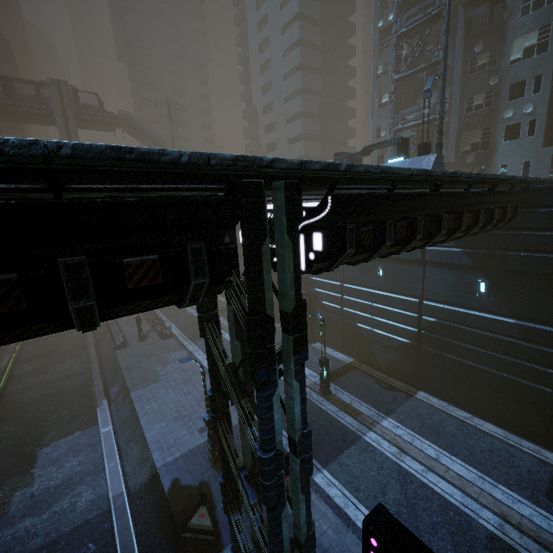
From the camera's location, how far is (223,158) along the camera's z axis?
9.18ft

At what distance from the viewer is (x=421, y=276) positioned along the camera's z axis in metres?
16.2

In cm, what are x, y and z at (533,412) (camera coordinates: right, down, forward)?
(1217, 644, 1309)

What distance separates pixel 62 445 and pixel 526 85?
40.6m

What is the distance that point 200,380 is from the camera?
20.1 m

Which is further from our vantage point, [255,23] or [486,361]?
[255,23]

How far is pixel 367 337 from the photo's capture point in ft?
65.7

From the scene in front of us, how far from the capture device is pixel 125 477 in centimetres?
1401

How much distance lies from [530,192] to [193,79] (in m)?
68.1

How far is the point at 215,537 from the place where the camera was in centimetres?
1016

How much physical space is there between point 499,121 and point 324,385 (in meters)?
25.6

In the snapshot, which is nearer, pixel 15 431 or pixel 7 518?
pixel 7 518

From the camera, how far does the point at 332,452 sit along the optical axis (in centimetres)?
1346

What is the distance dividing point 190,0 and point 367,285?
2896 inches

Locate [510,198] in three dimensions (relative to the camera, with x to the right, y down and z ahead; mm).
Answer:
(8816, -2950, 10430)

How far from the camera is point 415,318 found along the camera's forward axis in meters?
16.8

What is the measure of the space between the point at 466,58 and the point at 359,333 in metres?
25.4

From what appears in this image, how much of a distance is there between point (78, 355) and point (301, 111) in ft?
137

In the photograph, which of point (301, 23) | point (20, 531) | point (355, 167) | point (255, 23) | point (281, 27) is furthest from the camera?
point (255, 23)

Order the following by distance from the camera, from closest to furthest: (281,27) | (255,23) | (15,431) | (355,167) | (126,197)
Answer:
(126,197), (355,167), (15,431), (281,27), (255,23)

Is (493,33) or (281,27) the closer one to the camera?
(493,33)

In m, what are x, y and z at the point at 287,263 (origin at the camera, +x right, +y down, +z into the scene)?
(0.20, -0.25, 5.21)

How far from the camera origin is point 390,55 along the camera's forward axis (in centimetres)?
2738
